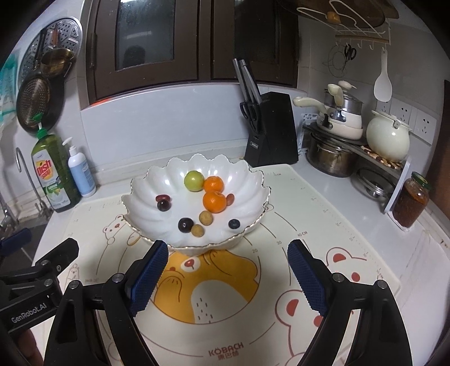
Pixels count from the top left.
- Which way should I push the knife block at [270, 146] to get it closer to the green fruit at [194, 179]: left or right, from the camera's view?
- left
- Does the part of the white scalloped bowl at [153, 224] lie within pixel columns 0 to width / 2?
- yes
- Say the white scalloped bowl at [153, 224] is blown leftward. Does it drift toward the edge or the middle of the image?
- the edge
